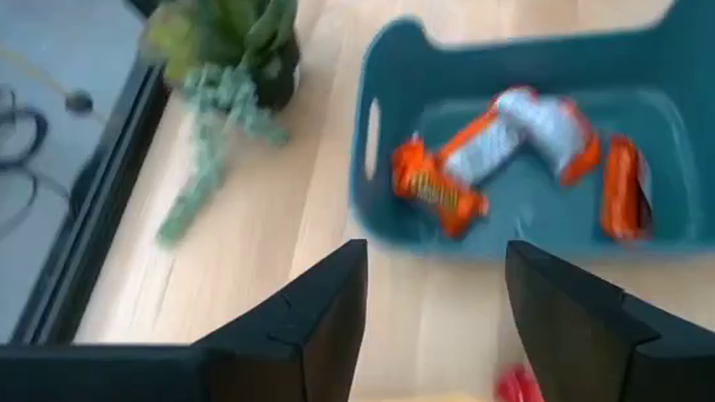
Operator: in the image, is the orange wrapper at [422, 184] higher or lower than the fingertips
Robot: The orange wrapper at [422, 184] is higher in the image.
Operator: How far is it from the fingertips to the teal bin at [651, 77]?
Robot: The gap is 23.6 centimeters.
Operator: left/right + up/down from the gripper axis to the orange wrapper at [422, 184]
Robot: Shift 0.2 centimeters to the left and 3.2 centimeters down.
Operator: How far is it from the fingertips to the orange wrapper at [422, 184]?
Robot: The gap is 14.7 centimeters.
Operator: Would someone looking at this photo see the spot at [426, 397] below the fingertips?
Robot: Yes.
